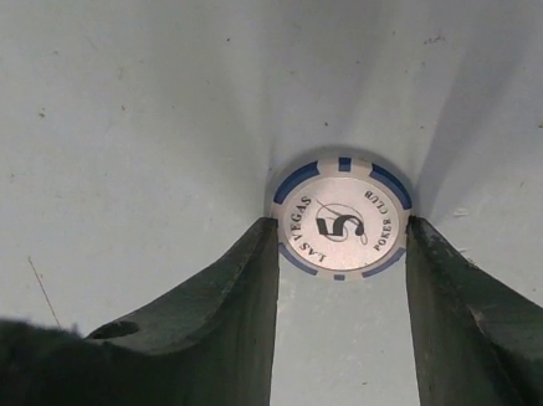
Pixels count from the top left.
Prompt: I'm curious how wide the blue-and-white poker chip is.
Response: 0.035 m

